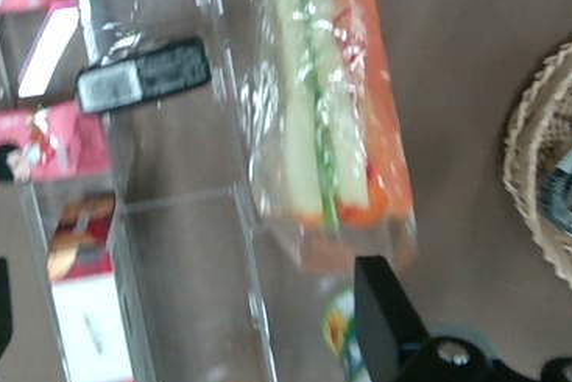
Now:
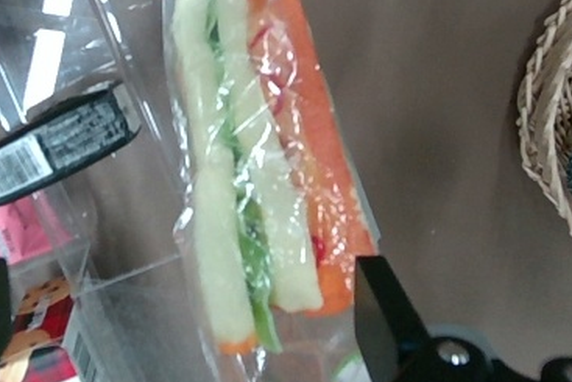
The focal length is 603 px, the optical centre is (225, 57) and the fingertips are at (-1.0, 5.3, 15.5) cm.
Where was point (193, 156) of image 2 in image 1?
[283, 91]
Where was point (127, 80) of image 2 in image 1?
[205, 35]
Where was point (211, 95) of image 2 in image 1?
[301, 50]
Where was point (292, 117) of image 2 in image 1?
[360, 79]
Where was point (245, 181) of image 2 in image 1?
[322, 113]
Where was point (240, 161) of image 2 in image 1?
[319, 100]
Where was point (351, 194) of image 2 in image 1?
[398, 142]
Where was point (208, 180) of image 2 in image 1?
[295, 106]
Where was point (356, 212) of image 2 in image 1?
[399, 155]
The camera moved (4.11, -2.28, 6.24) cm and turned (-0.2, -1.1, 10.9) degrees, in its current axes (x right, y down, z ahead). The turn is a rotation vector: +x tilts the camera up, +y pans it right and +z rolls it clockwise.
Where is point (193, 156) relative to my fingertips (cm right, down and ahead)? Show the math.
Match in image 1: (283, 91)
Lens distortion: small
With the camera's turn undone = (283, 91) rotated by (0.2, 1.1, -10.9) degrees = (300, 76)
Shift in x = 300 - 193 = 107 px
Pixels from centre = 300 - 225 = 75 px
Depth = (focal length * move right - pixels from centre * move ahead) / shift = (603 * 4.11 - 75 * 6.24) / 107 = (2478.33 - 468) / 107 = 2010.33 / 107 = 18.8 cm
Right of the camera = (x - centre x) * depth / focal length = (193 - 225) * 18.8 / 603 = -1.0 cm
Down from the camera = (y - centre y) * depth / focal length = (156 - 57) * 18.8 / 603 = 3.1 cm
From the fingertips = (right, down, depth) - fingertips = (-1.0, 3.1, 18.8) - (-1.0, 5.3, 15.5) = (0.0, -2.2, 3.3) cm
Between the fingers? no
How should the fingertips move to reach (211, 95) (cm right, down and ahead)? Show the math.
Match in image 1: (301, 50)
Lens distortion: small
With the camera's turn undone = (301, 50) rotated by (0.2, 1.1, -10.9) degrees = (310, 33)
Shift in x = 310 - 211 = 99 px
Pixels from centre = 310 - 225 = 85 px
Depth = (focal length * move right - pixels from centre * move ahead) / shift = (603 * 4.11 - 85 * 6.24) / 99 = (2478.33 - 530.4) / 99 = 1947.93 / 99 = 19.7 cm
Right of the camera = (x - centre x) * depth / focal length = (211 - 225) * 19.7 / 603 = -0.5 cm
Down from the camera = (y - centre y) * depth / focal length = (95 - 57) * 19.7 / 603 = 1.2 cm
From the fingertips = (right, down, depth) - fingertips = (-0.5, 1.2, 19.7) - (-1.0, 5.3, 15.5) = (0.5, -4.1, 4.2) cm
Between the fingers? no
